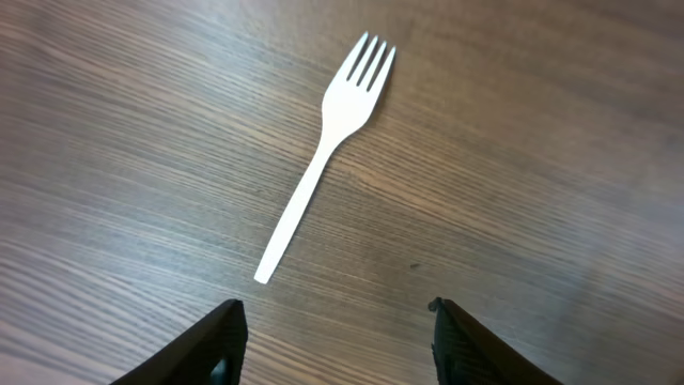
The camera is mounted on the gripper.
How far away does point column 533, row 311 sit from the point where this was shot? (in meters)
Roughly 0.230 meters.
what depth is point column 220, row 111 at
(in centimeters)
Estimated at 21.1 centimeters.
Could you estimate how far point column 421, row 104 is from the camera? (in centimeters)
I'd say 20.5 centimeters.
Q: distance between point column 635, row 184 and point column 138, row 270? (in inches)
Straight line: 12.8 inches.
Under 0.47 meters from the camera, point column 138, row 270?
yes
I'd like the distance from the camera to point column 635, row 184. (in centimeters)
I'd say 21.0 centimeters.
